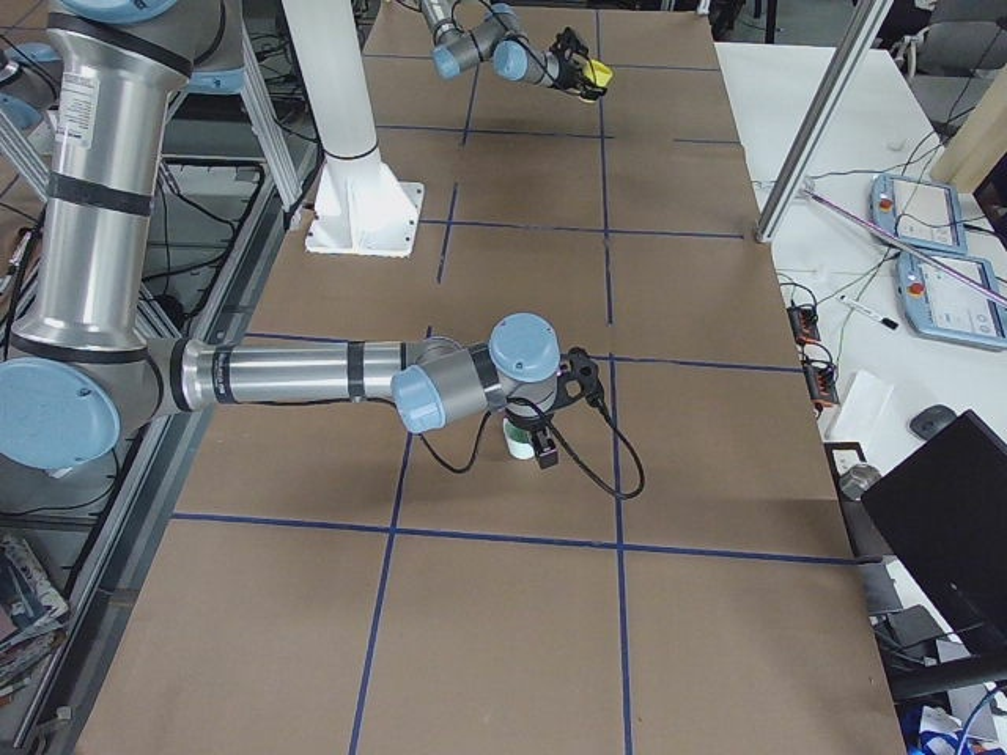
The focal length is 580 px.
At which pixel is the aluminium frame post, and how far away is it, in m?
(866, 27), 1.016 m
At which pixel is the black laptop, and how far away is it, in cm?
(943, 515), 83.0 cm
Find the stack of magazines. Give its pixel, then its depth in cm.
(33, 614), 151.9 cm
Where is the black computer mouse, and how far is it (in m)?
(932, 419), 1.237 m
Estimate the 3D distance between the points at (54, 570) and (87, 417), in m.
1.55
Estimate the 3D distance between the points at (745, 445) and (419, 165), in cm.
111.7
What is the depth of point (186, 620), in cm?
93.8
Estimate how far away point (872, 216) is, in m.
1.62
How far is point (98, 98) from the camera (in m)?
0.53
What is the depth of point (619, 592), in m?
0.96
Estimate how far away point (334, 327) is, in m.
1.28
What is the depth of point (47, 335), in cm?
55.0
